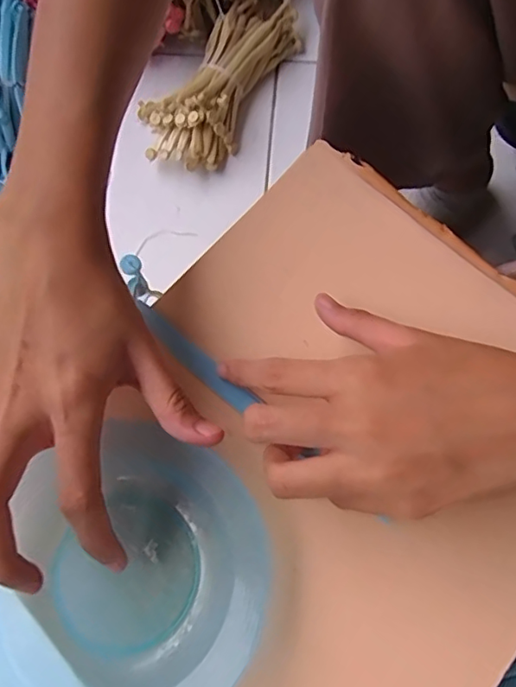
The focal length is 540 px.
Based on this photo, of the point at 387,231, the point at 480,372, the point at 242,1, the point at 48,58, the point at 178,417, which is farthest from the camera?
the point at 242,1

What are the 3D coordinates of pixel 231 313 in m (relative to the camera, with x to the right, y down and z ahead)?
(-0.014, -0.016, 0.292)

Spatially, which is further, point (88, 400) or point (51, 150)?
point (51, 150)

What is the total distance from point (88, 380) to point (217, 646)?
125 millimetres

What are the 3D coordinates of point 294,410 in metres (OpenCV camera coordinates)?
(0.015, 0.027, 0.218)

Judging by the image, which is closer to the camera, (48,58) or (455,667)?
(455,667)

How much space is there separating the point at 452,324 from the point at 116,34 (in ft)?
0.728

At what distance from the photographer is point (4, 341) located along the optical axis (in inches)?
8.91

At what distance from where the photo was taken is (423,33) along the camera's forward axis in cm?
26.6

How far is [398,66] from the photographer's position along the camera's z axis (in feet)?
0.932

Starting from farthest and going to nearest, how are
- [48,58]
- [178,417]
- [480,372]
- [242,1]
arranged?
[242,1] → [48,58] → [178,417] → [480,372]

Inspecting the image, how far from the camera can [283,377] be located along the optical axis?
23.8 cm

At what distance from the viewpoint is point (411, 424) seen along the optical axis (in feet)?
0.671

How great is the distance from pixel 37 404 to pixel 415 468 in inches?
5.84

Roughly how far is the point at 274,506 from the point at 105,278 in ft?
0.436

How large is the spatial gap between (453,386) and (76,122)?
0.656 feet

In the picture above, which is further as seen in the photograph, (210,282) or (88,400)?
(210,282)

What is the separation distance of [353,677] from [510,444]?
0.121m

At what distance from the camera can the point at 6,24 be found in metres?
0.564

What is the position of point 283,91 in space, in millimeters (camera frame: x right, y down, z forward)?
(31, -300, 637)

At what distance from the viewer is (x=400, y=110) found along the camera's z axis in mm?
321

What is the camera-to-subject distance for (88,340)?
0.222 m

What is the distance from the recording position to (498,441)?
0.198 metres
